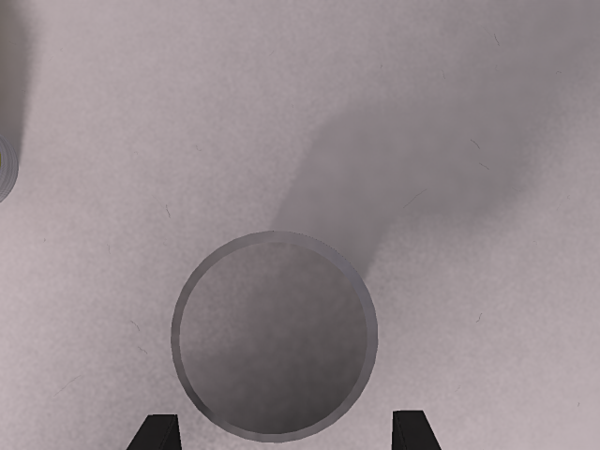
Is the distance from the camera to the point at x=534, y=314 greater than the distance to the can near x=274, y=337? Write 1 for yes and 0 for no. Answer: 1
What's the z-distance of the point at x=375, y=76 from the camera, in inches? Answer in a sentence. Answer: The estimated depth of the point at x=375, y=76 from the camera is 10.5 in.
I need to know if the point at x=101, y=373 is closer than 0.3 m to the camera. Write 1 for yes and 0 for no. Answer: 1
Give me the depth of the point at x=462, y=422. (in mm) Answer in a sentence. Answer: Looking through the camera, the point at x=462, y=422 is about 242 mm away.
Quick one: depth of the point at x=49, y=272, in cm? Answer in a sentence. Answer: Seen from the camera, the point at x=49, y=272 lies at a depth of 25.7 cm.
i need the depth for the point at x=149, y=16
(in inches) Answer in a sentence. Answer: In this image, the depth of the point at x=149, y=16 is roughly 10.8 in.
